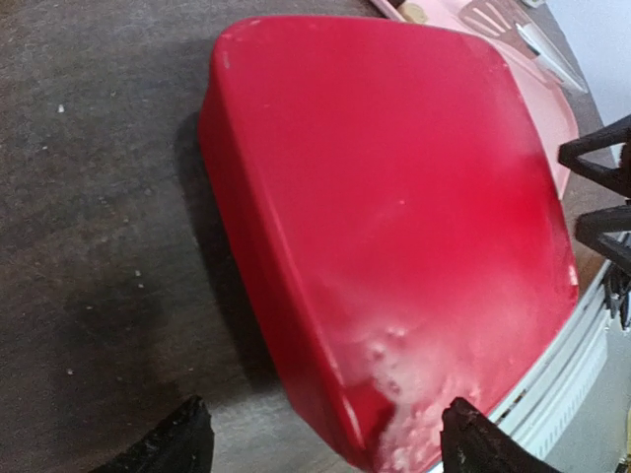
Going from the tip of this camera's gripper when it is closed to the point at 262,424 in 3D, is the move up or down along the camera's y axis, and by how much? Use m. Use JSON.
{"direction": "down", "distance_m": 0.037}

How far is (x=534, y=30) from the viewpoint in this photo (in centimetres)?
27.2

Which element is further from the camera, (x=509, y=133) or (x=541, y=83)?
(x=541, y=83)

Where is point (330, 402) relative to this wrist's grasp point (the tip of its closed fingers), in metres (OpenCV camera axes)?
(0.001, -0.003, 0.005)

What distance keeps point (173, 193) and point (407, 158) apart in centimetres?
10.5

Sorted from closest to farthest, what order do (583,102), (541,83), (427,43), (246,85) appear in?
(246,85), (427,43), (541,83), (583,102)

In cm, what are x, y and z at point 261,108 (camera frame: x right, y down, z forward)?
(-1.9, -4.3, 9.6)

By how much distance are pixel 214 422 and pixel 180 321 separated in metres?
0.052

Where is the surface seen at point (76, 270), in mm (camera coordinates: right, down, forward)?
(-111, 11, 121)

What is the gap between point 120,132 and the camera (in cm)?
13.4

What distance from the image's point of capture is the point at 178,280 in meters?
0.141

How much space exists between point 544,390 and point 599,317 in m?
0.174

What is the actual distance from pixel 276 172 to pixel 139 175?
3.29 inches

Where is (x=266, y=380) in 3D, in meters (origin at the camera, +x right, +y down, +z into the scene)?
(-0.028, 0.066, 0.154)

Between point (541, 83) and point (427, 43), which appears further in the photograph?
point (541, 83)

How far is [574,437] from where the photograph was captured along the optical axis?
11.37 inches

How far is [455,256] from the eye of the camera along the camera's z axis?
0.122m

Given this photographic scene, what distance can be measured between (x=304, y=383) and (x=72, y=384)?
0.357 ft

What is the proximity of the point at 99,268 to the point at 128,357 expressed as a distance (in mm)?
42

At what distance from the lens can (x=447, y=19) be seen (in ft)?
0.810

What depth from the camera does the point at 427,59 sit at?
13.2 cm

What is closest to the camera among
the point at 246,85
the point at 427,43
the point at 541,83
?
the point at 246,85

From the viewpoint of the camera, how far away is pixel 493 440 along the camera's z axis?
6.4 centimetres

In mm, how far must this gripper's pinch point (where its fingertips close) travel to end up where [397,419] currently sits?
27

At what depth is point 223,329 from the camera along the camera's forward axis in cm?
14.8

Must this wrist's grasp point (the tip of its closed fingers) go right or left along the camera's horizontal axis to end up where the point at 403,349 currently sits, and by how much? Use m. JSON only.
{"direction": "right", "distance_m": 0.026}

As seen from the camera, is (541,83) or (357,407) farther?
(541,83)
